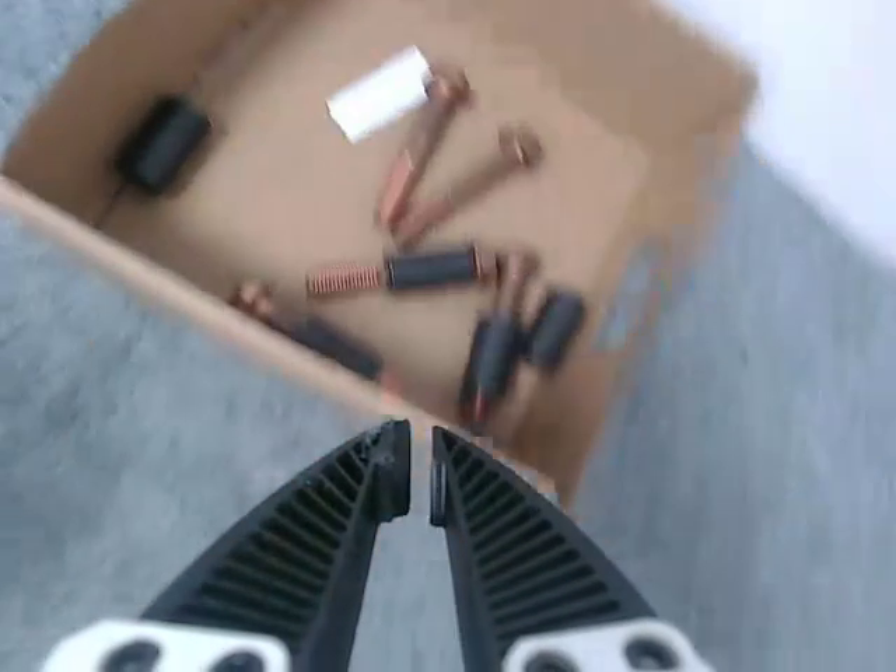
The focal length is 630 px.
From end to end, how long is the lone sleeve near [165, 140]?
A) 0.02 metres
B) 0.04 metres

B) 0.04 metres

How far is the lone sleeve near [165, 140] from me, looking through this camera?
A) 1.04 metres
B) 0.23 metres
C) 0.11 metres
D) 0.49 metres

B) 0.23 metres

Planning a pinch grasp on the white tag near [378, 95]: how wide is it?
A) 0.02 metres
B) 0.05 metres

A) 0.02 metres

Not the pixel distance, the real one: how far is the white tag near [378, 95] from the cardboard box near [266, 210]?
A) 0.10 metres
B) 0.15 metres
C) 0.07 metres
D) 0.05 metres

C) 0.07 metres

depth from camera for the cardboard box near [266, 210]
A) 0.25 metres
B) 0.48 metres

A) 0.25 metres

